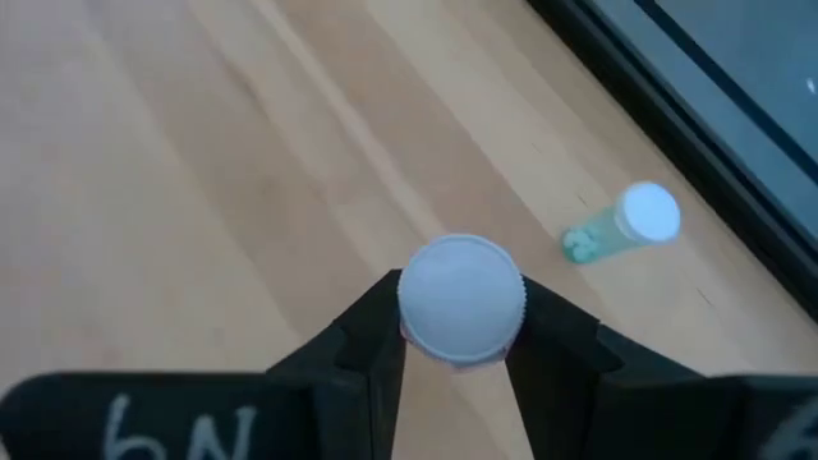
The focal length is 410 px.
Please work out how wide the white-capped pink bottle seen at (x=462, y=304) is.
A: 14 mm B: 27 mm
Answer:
B
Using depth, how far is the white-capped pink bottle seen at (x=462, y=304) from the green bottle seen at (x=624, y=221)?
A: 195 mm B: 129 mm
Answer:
B
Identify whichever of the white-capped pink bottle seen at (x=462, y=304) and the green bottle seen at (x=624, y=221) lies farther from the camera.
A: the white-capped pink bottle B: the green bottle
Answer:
B
